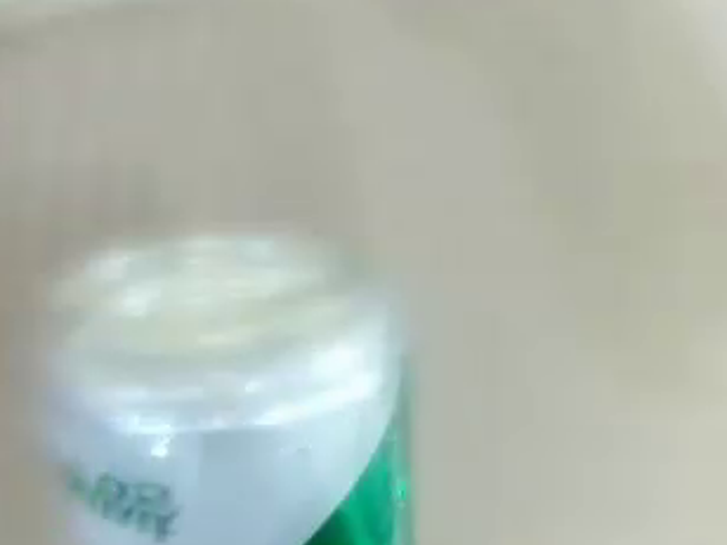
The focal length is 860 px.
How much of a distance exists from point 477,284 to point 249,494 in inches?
6.93

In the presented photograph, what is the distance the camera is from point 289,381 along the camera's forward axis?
0.331 feet

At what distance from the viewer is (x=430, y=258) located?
0.257 meters

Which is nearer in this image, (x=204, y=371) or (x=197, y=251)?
(x=204, y=371)

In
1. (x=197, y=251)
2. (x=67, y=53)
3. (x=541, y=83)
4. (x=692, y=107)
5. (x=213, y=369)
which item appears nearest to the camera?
(x=213, y=369)

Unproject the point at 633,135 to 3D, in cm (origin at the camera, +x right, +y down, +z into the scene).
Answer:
(9.5, -5.0, 28.9)

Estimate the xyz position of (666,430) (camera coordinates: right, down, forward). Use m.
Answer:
(0.123, 0.061, 0.327)

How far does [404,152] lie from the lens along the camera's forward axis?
246 mm

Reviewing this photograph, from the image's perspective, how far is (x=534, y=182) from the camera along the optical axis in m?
0.271

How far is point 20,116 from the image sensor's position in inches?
7.61

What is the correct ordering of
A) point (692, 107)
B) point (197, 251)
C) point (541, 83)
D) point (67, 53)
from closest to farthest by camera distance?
point (67, 53), point (197, 251), point (541, 83), point (692, 107)

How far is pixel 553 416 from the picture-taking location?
294 mm

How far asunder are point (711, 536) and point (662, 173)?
17.6cm

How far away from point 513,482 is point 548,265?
77 millimetres

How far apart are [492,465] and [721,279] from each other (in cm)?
12.8

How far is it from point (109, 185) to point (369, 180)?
0.242 feet

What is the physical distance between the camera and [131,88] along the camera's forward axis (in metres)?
0.205

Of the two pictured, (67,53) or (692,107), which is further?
(692,107)

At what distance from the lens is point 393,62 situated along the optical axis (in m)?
0.239

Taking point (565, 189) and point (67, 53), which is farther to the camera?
point (565, 189)

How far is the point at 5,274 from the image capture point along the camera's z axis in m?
0.197

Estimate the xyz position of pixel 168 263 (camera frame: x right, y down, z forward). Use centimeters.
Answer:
(-5.0, -0.3, 21.7)

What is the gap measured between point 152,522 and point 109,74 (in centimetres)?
13.4
